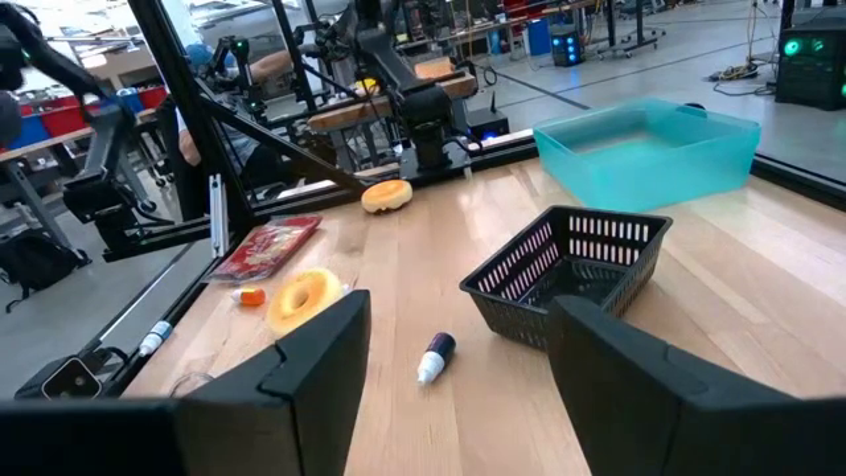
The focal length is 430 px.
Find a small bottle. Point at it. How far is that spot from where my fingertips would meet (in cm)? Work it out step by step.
Where the fingertips would meet: pixel (462, 307), depth ~ 10.9 cm
Small bottle: pixel (439, 351), depth ~ 33.7 cm
Ahead = object depth - fingertip depth = 33.7 - 10.9 = 22.8 cm
Right of the fingertips ~ 0.4 cm
Down from the fingertips ~ 7.3 cm
Total distance = sqrt(ahead**2 + right**2 + down**2) = sqrt(22.8**2 + 0.4**2 + 7.3**2) = 23.9 cm
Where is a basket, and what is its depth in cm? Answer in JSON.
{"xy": [583, 253], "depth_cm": 41.7}
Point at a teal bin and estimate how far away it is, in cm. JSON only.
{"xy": [629, 138], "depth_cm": 67.6}
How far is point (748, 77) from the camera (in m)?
3.566
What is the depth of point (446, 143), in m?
0.740
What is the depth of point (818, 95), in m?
2.776
